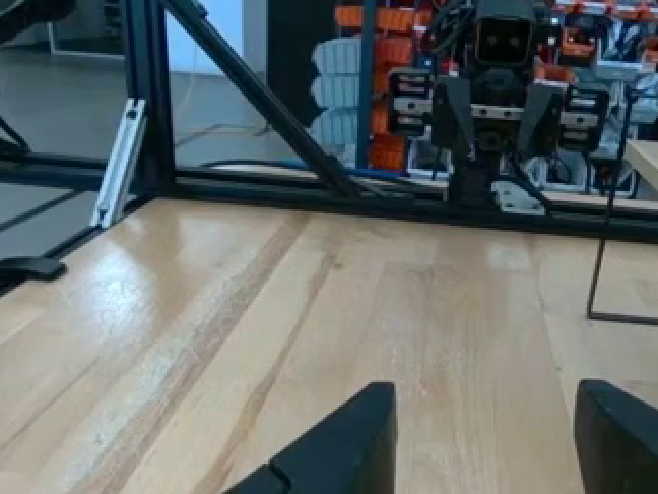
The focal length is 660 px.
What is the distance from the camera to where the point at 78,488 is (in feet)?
1.105

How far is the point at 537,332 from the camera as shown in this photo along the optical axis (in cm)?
49.7

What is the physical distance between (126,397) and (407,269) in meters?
0.290

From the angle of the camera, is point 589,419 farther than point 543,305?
No

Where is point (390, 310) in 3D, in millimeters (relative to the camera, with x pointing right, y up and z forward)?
(52, -52, 532)

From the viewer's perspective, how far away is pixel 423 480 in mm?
338

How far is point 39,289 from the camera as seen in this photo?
55.8cm

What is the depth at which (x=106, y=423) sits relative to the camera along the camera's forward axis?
387 millimetres

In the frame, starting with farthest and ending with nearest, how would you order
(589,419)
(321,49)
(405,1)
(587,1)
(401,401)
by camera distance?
(321,49) → (405,1) → (587,1) → (401,401) → (589,419)

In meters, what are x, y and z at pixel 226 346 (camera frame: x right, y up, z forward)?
(-0.070, -0.070, 0.472)

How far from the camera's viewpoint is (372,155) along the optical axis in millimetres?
2773

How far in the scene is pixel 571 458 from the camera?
0.352 m

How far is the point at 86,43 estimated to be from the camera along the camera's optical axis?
507.0cm

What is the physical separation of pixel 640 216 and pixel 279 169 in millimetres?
450

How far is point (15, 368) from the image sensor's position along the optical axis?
441 millimetres

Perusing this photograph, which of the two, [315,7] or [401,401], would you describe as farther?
[315,7]

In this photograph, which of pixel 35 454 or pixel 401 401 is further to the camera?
pixel 401 401

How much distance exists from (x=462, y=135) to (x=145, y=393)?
297 mm

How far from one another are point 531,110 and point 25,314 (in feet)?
1.361

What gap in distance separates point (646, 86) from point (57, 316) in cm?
210.0

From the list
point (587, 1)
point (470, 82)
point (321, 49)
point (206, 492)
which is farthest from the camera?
point (321, 49)

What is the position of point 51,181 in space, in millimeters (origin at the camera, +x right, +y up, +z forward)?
(-322, 75, 835)

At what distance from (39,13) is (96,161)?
0.191 meters
